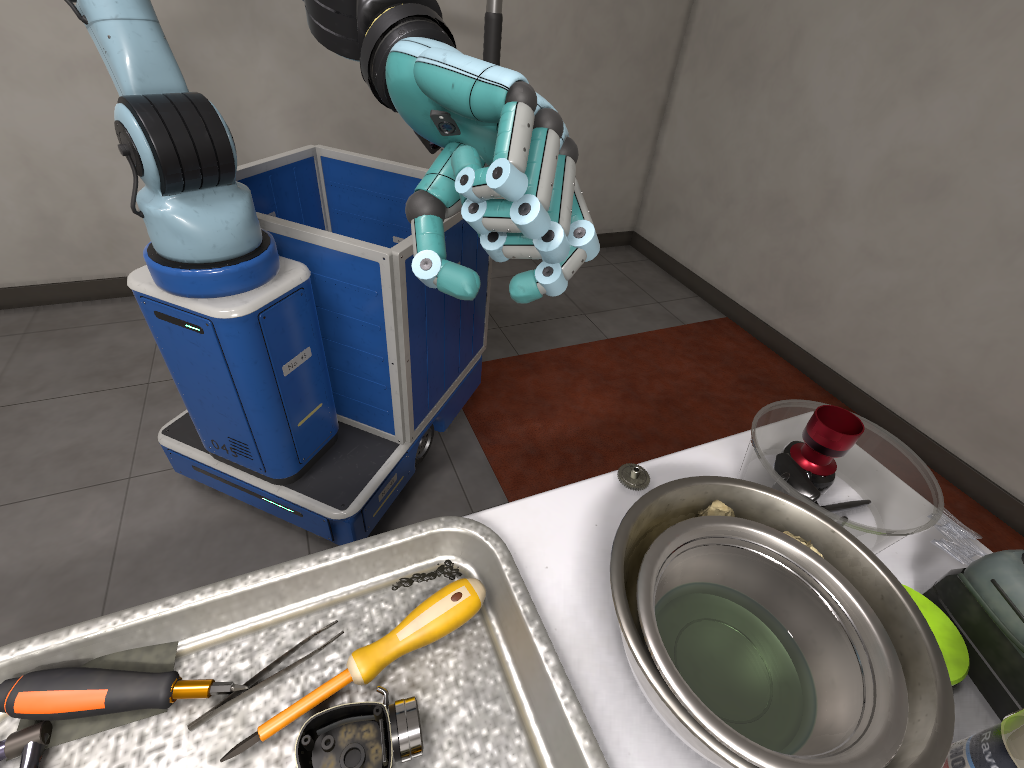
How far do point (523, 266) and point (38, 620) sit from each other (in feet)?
6.709

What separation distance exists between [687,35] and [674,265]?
38.74 inches

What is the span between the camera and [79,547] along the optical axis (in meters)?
1.094

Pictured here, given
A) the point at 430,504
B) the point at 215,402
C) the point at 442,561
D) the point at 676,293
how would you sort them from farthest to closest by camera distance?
1. the point at 676,293
2. the point at 430,504
3. the point at 215,402
4. the point at 442,561

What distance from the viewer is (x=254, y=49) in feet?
5.200

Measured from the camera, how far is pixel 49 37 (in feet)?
4.566

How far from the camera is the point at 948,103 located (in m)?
1.345

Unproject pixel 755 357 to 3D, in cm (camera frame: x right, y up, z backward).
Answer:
(98.5, 10.7, -194.5)

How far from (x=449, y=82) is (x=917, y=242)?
177.9 cm

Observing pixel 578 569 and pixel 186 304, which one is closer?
pixel 578 569

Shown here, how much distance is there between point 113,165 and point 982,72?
2.614 metres

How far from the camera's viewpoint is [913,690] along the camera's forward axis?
0.870ft

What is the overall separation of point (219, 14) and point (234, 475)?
4.765ft

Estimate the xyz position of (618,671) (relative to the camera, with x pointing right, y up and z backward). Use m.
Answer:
(0.068, -0.184, -0.307)

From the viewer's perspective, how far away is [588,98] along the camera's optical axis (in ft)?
6.974

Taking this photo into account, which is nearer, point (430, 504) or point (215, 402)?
point (215, 402)

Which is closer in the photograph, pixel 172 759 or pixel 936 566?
pixel 172 759

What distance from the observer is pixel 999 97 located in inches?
49.19

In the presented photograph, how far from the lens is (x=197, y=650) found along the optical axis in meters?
0.292

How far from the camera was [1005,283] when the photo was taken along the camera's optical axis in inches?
51.46

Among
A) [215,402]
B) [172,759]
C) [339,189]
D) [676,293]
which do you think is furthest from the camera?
[676,293]

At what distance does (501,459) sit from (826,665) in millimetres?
1139

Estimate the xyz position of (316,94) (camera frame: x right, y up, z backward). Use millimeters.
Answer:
(-702, 1039, -1726)
